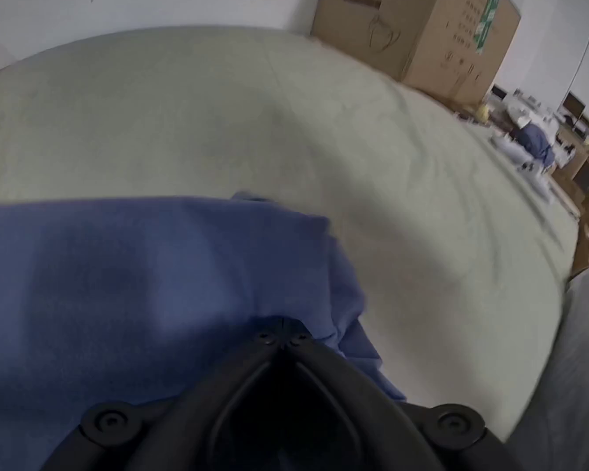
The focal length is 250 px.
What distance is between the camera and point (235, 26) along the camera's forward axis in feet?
2.274

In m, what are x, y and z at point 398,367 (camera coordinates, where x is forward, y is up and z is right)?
(0.129, -0.080, 0.062)

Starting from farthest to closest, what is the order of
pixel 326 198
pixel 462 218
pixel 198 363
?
pixel 462 218, pixel 326 198, pixel 198 363

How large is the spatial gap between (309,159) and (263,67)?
0.935 ft

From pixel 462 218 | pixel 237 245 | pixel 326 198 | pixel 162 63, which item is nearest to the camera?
pixel 237 245

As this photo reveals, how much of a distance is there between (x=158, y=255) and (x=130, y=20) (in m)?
1.018

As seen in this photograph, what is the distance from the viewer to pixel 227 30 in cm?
62.1

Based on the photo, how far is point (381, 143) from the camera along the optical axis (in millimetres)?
286

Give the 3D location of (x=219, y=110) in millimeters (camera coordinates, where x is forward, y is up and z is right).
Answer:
(252, 142, -85)

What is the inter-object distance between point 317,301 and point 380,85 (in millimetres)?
553

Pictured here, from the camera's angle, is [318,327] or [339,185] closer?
[318,327]

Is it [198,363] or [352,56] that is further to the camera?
[352,56]

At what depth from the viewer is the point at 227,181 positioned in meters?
0.185

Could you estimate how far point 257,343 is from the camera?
90 mm

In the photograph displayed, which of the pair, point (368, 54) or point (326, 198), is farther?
point (368, 54)

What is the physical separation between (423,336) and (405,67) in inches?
27.51

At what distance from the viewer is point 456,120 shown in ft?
1.609

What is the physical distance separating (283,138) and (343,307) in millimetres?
178

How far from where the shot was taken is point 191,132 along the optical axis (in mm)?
215

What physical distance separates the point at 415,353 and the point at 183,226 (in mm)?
159

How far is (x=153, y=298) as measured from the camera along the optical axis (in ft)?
0.360

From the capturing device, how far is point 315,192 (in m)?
0.201

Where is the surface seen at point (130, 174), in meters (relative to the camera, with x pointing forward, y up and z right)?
(0.166, 0.046, -0.130)
